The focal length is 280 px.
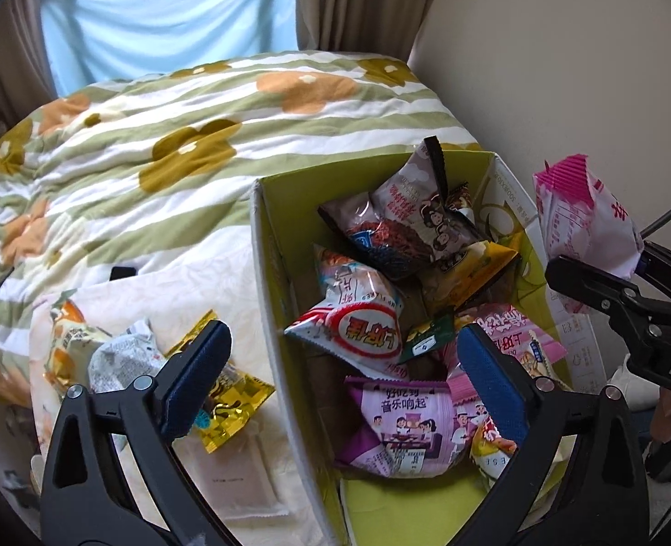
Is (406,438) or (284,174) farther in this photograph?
(284,174)

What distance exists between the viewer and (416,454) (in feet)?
0.549

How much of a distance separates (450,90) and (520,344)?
1045 mm

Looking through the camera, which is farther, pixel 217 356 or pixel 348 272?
pixel 348 272

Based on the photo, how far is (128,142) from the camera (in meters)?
0.557

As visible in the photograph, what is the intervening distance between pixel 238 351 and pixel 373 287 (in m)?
0.153

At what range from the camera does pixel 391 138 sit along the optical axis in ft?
2.207

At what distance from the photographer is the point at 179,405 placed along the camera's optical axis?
2.75 inches

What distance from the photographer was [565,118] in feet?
1.552

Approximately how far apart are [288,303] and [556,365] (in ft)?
0.860

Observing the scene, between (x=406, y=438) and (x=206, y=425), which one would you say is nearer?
(x=406, y=438)

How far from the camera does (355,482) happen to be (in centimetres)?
21.3

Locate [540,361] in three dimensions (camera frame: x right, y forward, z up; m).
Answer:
(0.165, 0.178, -0.078)

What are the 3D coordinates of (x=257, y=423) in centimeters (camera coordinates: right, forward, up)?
(-7.1, 22.5, -13.9)

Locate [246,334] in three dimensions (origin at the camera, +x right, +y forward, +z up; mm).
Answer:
(-90, 273, -64)

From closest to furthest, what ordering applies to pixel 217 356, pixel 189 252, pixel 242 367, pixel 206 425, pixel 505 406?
pixel 505 406 → pixel 217 356 → pixel 206 425 → pixel 242 367 → pixel 189 252

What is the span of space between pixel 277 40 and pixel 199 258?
114.1 cm

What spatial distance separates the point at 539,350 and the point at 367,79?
0.919 metres

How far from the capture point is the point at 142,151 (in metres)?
0.564

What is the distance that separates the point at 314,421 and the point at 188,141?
2.233 feet

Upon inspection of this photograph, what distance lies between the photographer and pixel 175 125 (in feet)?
1.961

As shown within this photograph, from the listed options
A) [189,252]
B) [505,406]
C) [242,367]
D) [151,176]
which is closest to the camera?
[505,406]

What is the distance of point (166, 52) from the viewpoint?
0.784 m
